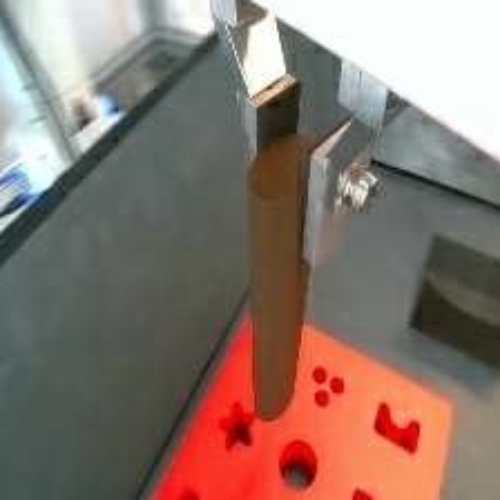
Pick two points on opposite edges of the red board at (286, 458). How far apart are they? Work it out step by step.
Actual size ~ 24.0 cm
Opposite edges: (184, 441), (440, 484)
Size in the image = sqrt((440 - 184)**2 + (484 - 441)**2) = 260 px
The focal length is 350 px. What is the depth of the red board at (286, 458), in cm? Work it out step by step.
Depth = focal length * actual size / size in the image = 350 * 24.0 / 260 = 32.3 cm
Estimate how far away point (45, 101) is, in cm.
45.7
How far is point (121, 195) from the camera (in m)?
0.380
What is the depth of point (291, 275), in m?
0.152
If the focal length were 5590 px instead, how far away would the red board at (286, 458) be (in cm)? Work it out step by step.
Depth = focal length * actual size / size in the image = 5590 * 24.0 / 260 = 516.0 cm
